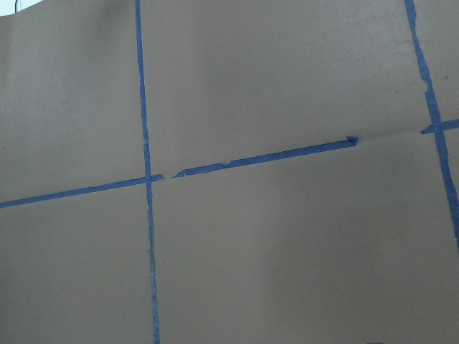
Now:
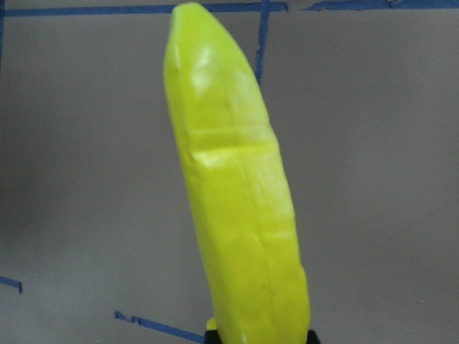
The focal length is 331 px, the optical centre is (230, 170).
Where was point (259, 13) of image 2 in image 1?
[145, 184]
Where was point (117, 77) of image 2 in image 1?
[57, 244]
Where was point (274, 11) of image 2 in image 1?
[154, 181]
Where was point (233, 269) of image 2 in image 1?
out of view
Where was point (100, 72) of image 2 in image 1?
[45, 243]
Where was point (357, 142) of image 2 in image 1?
[225, 268]
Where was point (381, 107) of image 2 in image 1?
[235, 238]
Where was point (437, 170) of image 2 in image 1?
[283, 280]
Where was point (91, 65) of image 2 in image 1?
[39, 239]
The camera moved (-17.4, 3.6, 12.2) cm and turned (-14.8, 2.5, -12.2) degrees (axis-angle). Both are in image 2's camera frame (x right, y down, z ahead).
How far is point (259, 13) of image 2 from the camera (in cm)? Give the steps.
In image 1: (145, 184)
Lens distortion: small
Without the rotation = (145, 184) rotated by (14.8, -2.5, 12.2) degrees = (135, 77)
Disparity in x = 135 - 259 = -124 px
Pixels from centre = 135 - 230 = -95 px
Depth = (focal length · move right - pixels from centre · move ahead) / disparity = (331 · (-17.4) - (-95) · 12.2) / (-124) = (-5759.4 - (-1159)) / (-124) = -4600.4 / (-124) = 37.1 cm
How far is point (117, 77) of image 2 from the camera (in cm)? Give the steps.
In image 1: (57, 244)
Lens distortion: small
Without the rotation = (57, 244) rotated by (14.8, -2.5, 12.2) degrees = (37, 119)
Disparity in x = 37 - 117 = -80 px
Pixels from centre = 37 - 230 = -193 px
Depth = (focal length · move right - pixels from centre · move ahead) / disparity = (331 · (-17.4) - (-193) · 12.2) / (-80) = (-5759.4 - (-2354.6)) / (-80) = -3404.8 / (-80) = 42.6 cm
